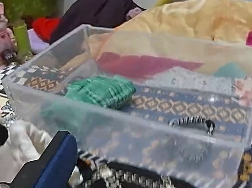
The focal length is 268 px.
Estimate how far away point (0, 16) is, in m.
1.027
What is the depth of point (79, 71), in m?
0.376
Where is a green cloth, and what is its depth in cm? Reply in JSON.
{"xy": [101, 91], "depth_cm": 31.3}
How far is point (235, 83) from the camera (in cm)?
33.5
